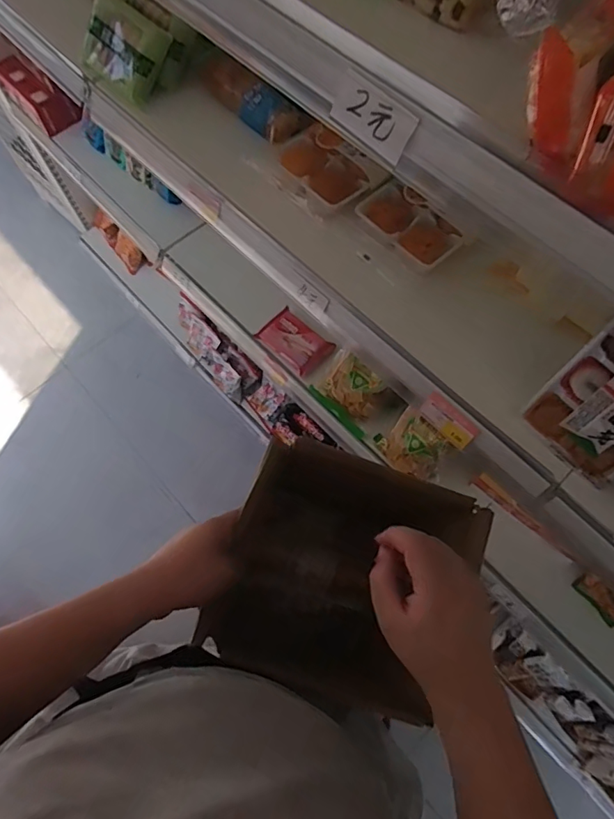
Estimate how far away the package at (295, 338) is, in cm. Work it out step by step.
Edges: (271, 320), (321, 365)
True size ≈ 14.1 cm
Apparent size = √((321 − 271)² + (365 − 320)²) = 67 px
Focal length ≈ 500 px
Distance from the camera = focal length × true size ÷ apparent size = 500 × 14.1 ÷ 67 = 105.2 cm
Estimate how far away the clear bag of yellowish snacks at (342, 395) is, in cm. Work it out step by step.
Edges: (308, 386), (364, 436)
True size ≈ 14.8 cm
Apparent size = √((364 − 308)² + (436 − 386)²) = 75 px
Distance from the camera = focal length × true size ÷ apparent size = 500 × 14.8 ÷ 75 = 98.7 cm
